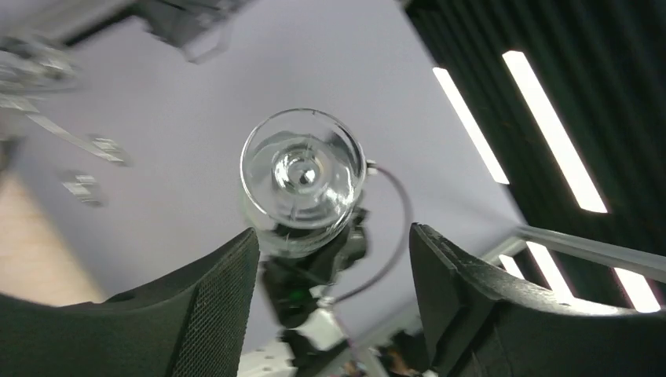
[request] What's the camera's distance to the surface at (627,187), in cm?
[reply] about 194.9 cm
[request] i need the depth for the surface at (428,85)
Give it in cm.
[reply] about 85.4 cm
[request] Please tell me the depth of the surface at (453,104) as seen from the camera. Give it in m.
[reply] about 0.865 m
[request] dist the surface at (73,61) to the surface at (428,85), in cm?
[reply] about 82.9 cm
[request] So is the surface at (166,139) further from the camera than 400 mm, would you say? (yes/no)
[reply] yes
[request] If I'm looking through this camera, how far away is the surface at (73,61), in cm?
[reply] about 75.3 cm
